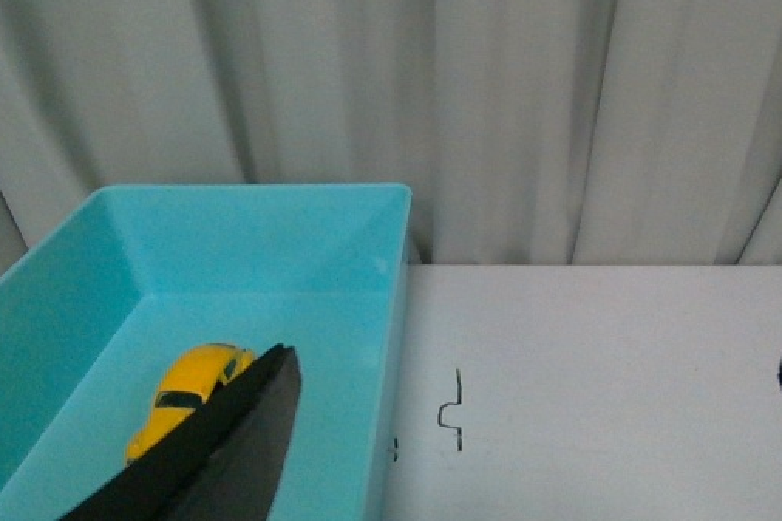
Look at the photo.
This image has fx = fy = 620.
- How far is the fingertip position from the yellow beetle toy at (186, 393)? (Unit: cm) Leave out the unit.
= 33.5
